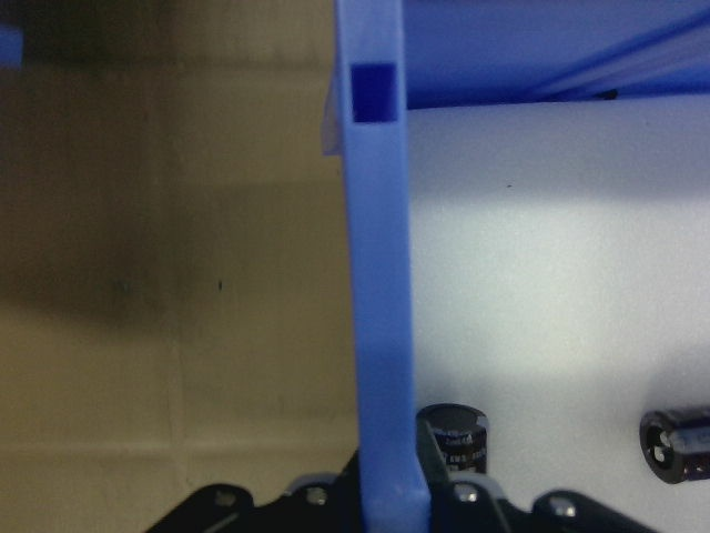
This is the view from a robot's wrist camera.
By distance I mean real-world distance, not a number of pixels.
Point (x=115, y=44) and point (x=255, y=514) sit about 26 cm from each other.
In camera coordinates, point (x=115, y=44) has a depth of 27 cm.
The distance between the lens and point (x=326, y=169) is 29 cm.
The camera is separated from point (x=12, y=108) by 28 cm.
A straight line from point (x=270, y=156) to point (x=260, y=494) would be 21 cm long.
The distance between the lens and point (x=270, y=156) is 28 cm.
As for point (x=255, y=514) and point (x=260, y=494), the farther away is point (x=260, y=494).
